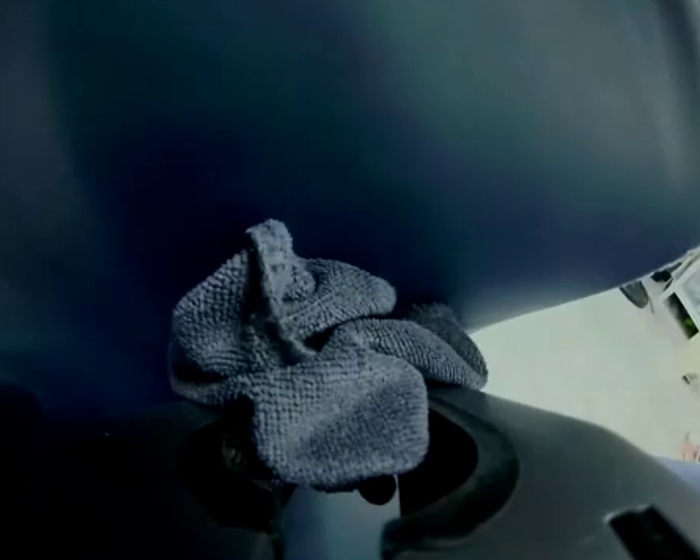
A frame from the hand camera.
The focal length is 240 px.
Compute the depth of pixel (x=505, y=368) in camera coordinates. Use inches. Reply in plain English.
From the viewpoint of this photo, pixel (x=505, y=368) is 30.1in away.

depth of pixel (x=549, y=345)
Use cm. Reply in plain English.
From the lens, pixel (x=549, y=345) is about 79.7cm away.

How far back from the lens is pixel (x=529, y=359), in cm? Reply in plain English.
Along the camera's viewing axis, pixel (x=529, y=359) is 78.1cm out.

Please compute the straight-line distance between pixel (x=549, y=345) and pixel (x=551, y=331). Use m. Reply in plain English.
The actual distance between pixel (x=549, y=345) and pixel (x=551, y=331) is close to 0.066m.

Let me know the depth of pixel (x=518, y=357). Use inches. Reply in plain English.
Measured from the camera, pixel (x=518, y=357) is 30.8in away.

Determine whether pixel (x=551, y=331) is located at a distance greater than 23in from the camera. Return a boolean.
True

